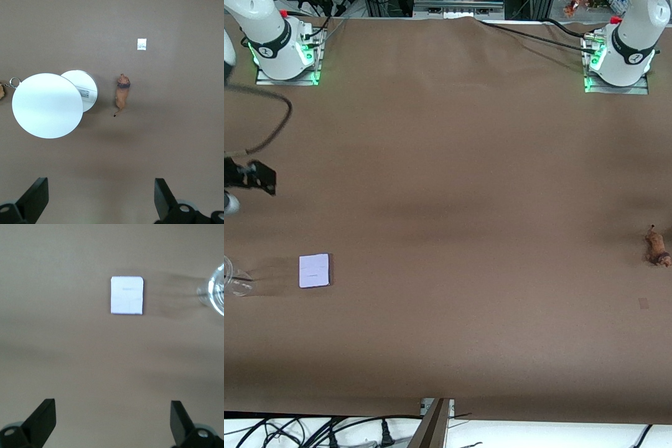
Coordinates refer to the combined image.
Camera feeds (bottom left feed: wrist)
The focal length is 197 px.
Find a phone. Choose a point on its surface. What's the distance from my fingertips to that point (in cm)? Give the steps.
Where the fingertips would meet: at (114, 405), depth: about 16.4 cm
Phone: at (127, 295), depth: about 45.8 cm
Forward = object depth - fingertip depth = 45.8 - 16.4 = 29.4 cm
Right of the fingertips: about 1.0 cm
Down from the fingertips: about -15.0 cm
Straight-line distance = sqrt(forward^2 + right^2 + down^2) = sqrt(29.4^2 + 1.0^2 + (-15.0)^2) = 33.0 cm
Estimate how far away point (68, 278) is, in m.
0.47
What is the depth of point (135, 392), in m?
0.51
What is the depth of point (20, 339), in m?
0.51
